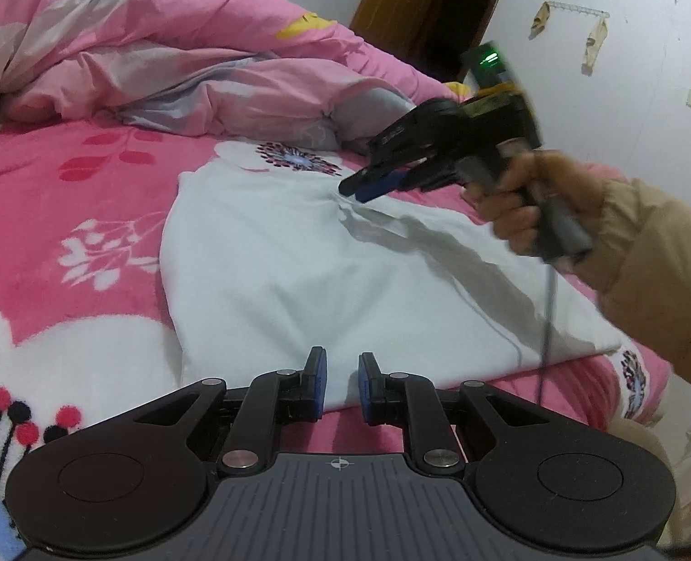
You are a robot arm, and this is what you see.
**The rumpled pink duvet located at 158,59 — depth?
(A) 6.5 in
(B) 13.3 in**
(B) 13.3 in

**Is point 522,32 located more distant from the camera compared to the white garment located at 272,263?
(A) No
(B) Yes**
(B) Yes

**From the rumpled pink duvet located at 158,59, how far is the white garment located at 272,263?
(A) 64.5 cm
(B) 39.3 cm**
(B) 39.3 cm

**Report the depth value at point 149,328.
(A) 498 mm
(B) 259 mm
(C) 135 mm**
(C) 135 mm

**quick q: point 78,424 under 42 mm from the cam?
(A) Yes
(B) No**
(B) No

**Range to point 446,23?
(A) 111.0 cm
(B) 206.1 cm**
(B) 206.1 cm

